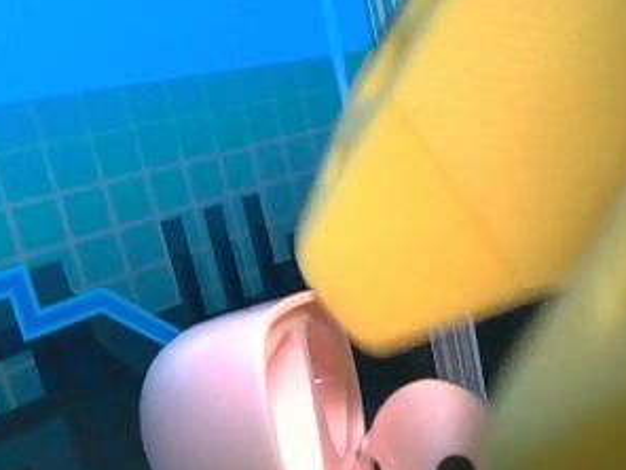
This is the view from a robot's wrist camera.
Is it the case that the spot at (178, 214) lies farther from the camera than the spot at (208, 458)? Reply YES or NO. YES
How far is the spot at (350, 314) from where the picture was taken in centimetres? ~9.2 centimetres
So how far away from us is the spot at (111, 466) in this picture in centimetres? ~62.9 centimetres
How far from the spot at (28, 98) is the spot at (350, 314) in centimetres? ~55.8 centimetres
